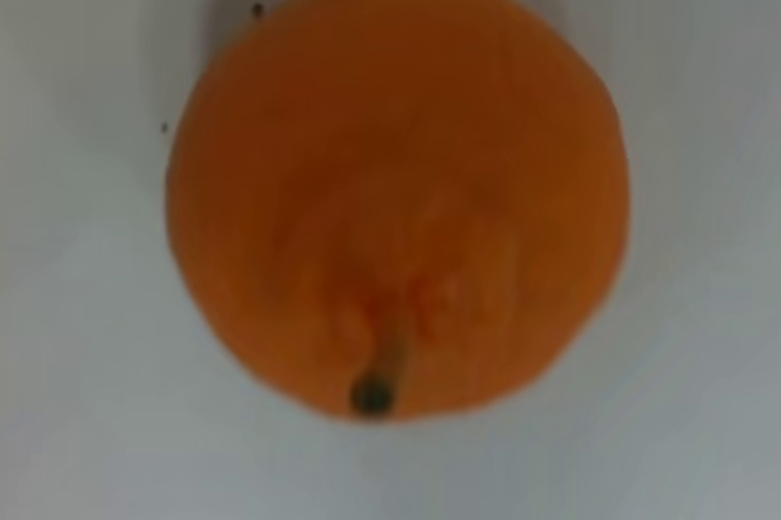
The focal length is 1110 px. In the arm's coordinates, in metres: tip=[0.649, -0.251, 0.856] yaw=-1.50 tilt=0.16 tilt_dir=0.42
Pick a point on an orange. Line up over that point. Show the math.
Orange: pixel (399, 192)
Where the gripper would land: (405, 327)
Gap right in the image ~ -0.001 m
Gap up in the image ~ 0.019 m
Image right, in the arm's axes = (cos(yaw), sin(yaw)) = (cos(-1.50), sin(-1.50)) = (0.071, -0.997)
Image up, in the arm's axes = (-sin(yaw), cos(yaw)) = (0.997, 0.071)
Move = gap right * image right + gap up * image up = -0.001 * (0.071, -0.997) + 0.019 * (0.997, 0.071) = (0.019, 0.002) m
Target = tip + move = (0.649, -0.251) + (0.019, 0.002) = (0.668, -0.249) m
Length of the move = sqrt(0.019**2 + 0.002**2) = 0.019 m
Already lined up (within 0.02 m)? 0.019 < 0.02, so yes
